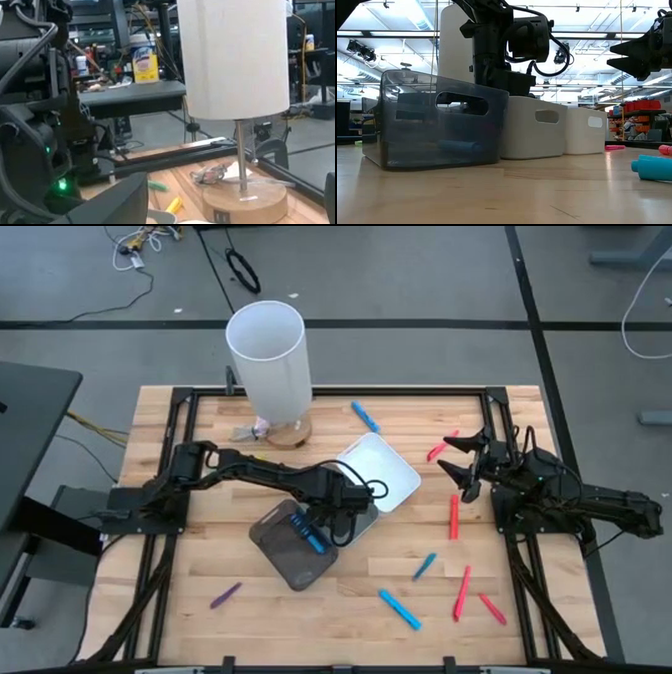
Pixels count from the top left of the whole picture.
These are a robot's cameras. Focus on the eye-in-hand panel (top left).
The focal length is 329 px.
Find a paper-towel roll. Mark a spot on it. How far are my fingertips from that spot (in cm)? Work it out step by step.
Where the fingertips would meet: at (238, 187), depth ~ 10.9 cm
Paper-towel roll: at (230, 28), depth ~ 40.2 cm
Ahead = object depth - fingertip depth = 40.2 - 10.9 = 29.3 cm
Right of the fingertips ~ 1.8 cm
Down from the fingertips ~ -14.4 cm
Distance = sqrt(ahead**2 + right**2 + down**2) = sqrt(29.3**2 + 1.8**2 + (-14.4)**2) = 32.7 cm
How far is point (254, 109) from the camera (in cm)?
42.7
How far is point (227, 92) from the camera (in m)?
0.42
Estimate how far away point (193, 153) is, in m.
0.85
